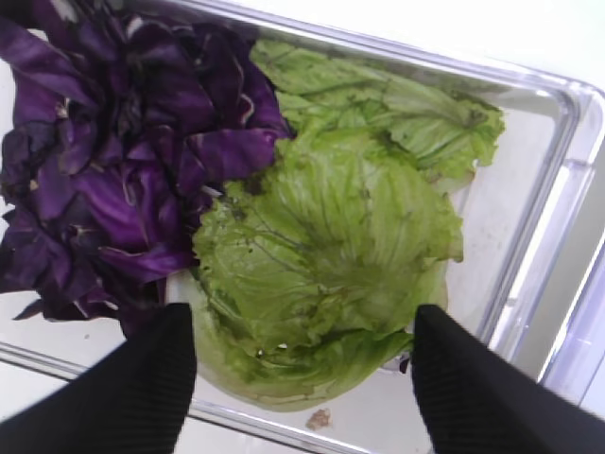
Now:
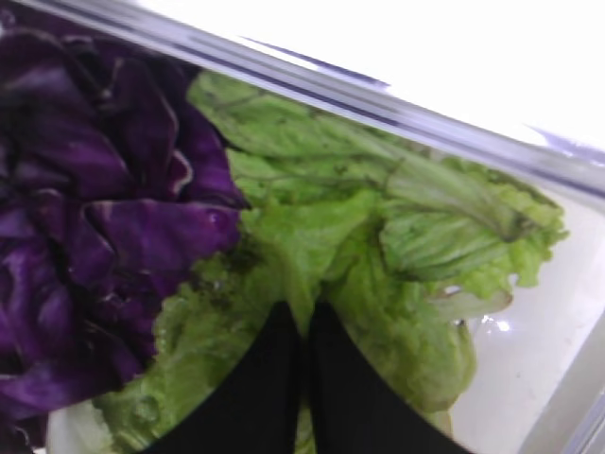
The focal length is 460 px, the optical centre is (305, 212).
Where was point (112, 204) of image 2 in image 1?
[202, 136]
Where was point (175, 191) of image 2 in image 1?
[243, 122]
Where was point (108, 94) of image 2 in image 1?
[199, 61]
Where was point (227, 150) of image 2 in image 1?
[275, 92]
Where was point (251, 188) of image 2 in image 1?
[293, 116]
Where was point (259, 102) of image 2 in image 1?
[295, 54]
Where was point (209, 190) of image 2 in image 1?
[264, 121]
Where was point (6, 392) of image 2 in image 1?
[139, 263]
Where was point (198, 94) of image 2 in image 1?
[256, 54]
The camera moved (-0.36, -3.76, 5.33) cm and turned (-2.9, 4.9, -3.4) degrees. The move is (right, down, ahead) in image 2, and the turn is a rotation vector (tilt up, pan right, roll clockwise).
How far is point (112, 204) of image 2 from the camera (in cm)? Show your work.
Same point in image 1: (202, 136)
Lens distortion: small
Without the rotation = (202, 136) rotated by (2.9, -4.9, 3.4) degrees = (164, 102)
Disparity in y = 102 - 204 = -102 px
Pixels from centre = 102 - 212 = -110 px
Depth = (focal length * move down - pixels from centre * move ahead) / disparity = (460 * (-3.76) - (-110) * 5.33) / (-102) = (-1729.6 - (-586.3)) / (-102) = -1143.3 / (-102) = 11.2 cm
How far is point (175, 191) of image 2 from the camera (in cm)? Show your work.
Same point in image 1: (243, 122)
Lens distortion: small
Without the rotation = (243, 122) rotated by (2.9, -4.9, 3.4) degrees = (208, 91)
Disparity in y = 91 - 191 = -100 px
Pixels from centre = 91 - 212 = -121 px
Depth = (focal length * move down - pixels from centre * move ahead) / disparity = (460 * (-3.76) - (-121) * 5.33) / (-100) = (-1729.6 - (-644.93)) / (-100) = -1084.67 / (-100) = 10.8 cm
